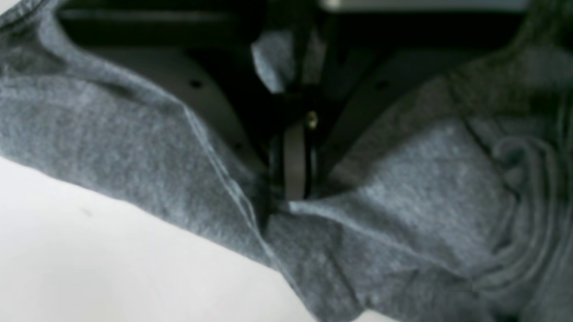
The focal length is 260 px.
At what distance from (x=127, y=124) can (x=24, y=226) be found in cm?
7.7

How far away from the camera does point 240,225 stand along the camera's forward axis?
0.382ft

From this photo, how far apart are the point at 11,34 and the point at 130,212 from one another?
0.331 feet

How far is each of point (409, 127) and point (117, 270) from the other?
15.2 cm

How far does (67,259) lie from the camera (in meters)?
0.128

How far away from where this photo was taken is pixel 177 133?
0.393 feet

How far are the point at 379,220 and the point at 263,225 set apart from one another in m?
0.052

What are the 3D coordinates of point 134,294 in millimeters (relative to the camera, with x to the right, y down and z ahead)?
(-73, 65, 128)

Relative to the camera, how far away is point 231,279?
0.127 meters

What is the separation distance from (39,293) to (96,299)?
0.101 ft

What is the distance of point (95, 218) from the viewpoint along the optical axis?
12.7 centimetres

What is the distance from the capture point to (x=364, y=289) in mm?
117

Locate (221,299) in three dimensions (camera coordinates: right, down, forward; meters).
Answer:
(-0.031, 0.067, 0.128)

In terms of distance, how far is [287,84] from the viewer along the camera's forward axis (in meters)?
0.116

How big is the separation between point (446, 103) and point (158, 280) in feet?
0.510

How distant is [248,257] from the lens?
0.119 meters

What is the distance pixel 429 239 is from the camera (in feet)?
0.370

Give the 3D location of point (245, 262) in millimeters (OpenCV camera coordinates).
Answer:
(-20, 50, 127)
